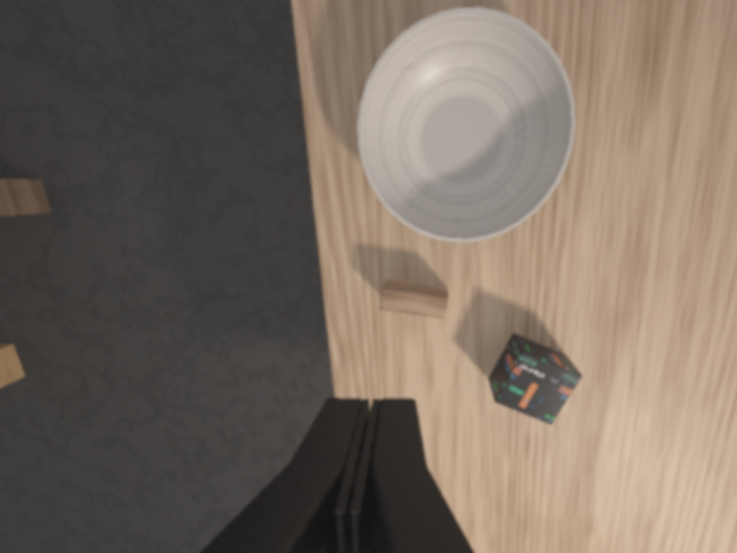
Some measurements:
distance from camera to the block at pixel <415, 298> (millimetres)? 372 millimetres
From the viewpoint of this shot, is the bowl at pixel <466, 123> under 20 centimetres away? no
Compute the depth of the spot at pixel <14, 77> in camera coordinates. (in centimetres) 128.1 centimetres
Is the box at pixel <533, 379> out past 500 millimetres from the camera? no
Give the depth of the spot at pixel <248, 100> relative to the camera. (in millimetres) 1167 millimetres
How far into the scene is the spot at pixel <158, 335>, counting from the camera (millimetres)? 1421 millimetres
